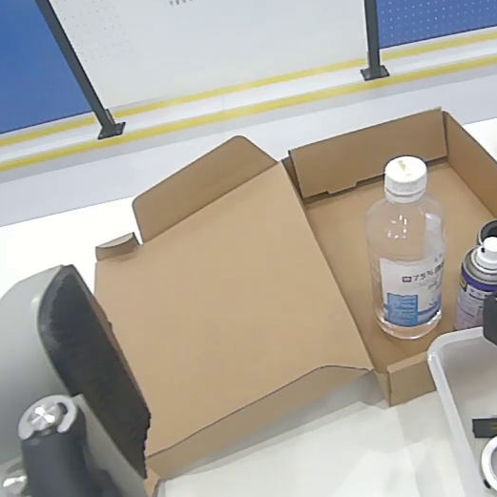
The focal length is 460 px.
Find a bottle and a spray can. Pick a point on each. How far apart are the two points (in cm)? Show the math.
Bottle: at (405, 233), depth ≈ 35.2 cm
Spray can: at (490, 264), depth ≈ 36.2 cm
Gap across the image ≈ 7.3 cm
Depth gap = 36.2 - 35.2 = 1.0 cm
Total distance = √(gap across the image² + depth gap²) = √(7.3² + 1.0²) = 7.4 cm
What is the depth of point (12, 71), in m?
2.211
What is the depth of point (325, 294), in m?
0.420
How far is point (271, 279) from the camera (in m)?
0.456
